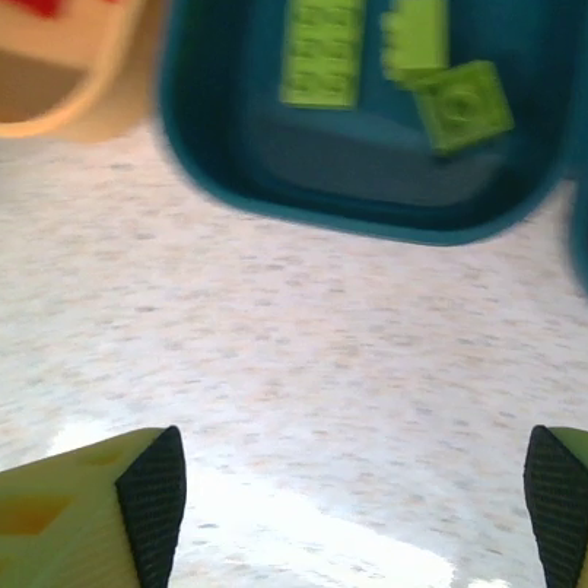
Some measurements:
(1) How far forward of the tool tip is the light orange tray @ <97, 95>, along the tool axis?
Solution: Looks like 162 mm.
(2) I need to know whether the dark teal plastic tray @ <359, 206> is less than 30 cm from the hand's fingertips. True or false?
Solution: true
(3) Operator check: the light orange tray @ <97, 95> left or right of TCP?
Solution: Left, as far as I can tell.
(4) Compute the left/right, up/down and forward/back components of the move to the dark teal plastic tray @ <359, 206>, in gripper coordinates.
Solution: It's 4 mm right, 33 mm down and 185 mm forward in the gripper's frame.
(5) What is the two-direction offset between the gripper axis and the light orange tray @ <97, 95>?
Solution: Aligning the claw with the light orange tray @ <97, 95> in the gripper's own frame takes 102 mm left and 25 mm up.
